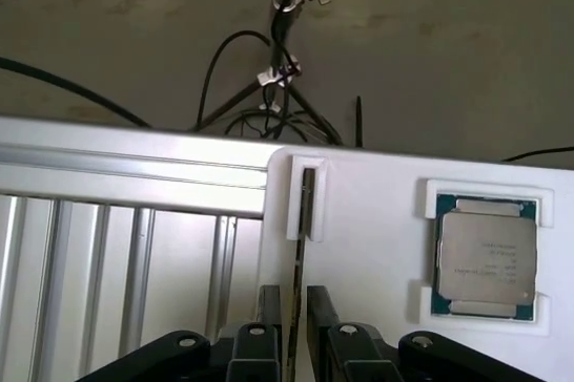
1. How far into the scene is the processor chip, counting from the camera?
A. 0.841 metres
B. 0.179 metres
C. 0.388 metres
B.
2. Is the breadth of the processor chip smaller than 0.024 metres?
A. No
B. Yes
A.
